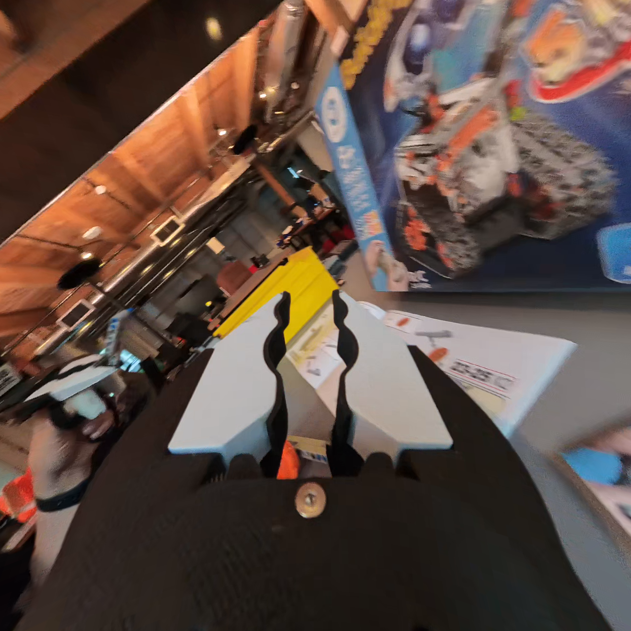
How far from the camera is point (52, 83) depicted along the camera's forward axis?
2139mm

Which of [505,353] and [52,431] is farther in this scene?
[52,431]

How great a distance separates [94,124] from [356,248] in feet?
9.588

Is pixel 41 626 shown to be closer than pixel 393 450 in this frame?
Yes

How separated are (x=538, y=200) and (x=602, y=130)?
0.034 meters

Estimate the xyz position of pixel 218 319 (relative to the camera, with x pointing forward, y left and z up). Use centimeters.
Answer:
(169.9, 62.1, -2.4)

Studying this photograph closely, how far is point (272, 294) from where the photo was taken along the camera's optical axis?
494mm

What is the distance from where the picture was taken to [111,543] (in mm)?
48

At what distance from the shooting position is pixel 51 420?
0.306 m

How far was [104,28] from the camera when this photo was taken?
2178 mm

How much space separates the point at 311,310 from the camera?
524mm

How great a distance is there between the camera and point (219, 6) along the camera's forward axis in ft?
7.855

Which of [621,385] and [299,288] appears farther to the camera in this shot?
[299,288]

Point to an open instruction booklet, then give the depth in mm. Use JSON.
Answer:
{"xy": [471, 362], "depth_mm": 182}

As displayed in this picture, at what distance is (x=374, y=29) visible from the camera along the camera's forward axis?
7.37 inches

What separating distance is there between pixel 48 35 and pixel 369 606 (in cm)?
370.6

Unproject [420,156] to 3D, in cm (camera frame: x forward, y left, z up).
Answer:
(19.3, -7.7, 11.6)
